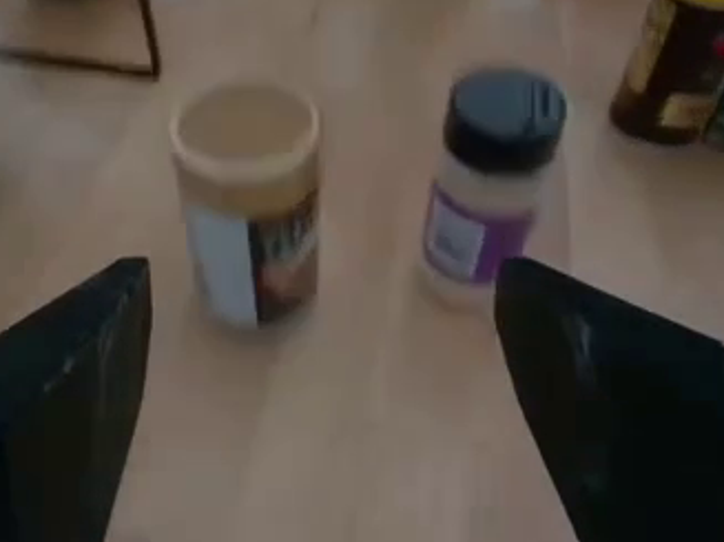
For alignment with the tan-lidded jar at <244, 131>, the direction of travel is left.
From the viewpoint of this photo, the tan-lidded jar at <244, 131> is 271mm away.
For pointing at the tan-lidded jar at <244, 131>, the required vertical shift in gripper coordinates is down.
